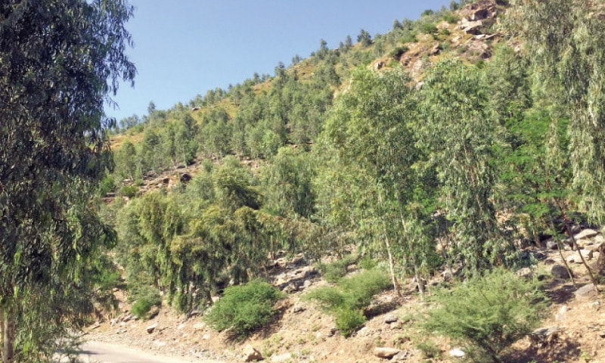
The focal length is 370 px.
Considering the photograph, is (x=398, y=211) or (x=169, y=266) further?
(x=169, y=266)

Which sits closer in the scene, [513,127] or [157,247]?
[513,127]

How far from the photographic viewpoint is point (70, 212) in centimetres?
879

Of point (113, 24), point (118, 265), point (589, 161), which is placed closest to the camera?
point (113, 24)

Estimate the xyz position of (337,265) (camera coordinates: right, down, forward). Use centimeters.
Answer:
(238, 572, 2491)

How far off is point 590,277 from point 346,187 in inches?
421

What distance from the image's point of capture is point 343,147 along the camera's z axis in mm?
18391

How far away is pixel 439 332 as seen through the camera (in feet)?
35.9

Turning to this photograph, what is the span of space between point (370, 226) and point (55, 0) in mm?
14586

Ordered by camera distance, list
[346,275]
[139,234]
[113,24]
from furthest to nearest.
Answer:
[139,234], [346,275], [113,24]

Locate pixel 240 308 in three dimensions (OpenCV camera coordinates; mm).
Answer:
(-3471, 7176, 20688)

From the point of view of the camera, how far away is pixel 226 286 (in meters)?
26.8

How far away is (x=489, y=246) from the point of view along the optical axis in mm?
14008

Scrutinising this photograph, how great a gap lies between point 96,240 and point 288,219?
18.1 m

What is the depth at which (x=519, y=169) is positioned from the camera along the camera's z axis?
15.8m

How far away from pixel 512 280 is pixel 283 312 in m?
13.7

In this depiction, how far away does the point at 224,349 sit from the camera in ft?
66.6

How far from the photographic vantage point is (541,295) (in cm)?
1055

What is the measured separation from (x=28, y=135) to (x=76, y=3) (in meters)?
3.21

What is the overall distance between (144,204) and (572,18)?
26195mm

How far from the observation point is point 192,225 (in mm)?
25203

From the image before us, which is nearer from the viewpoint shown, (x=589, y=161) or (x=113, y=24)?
(x=113, y=24)

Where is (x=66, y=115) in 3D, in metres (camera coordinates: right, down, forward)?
(-5.18, -1.45, 8.05)
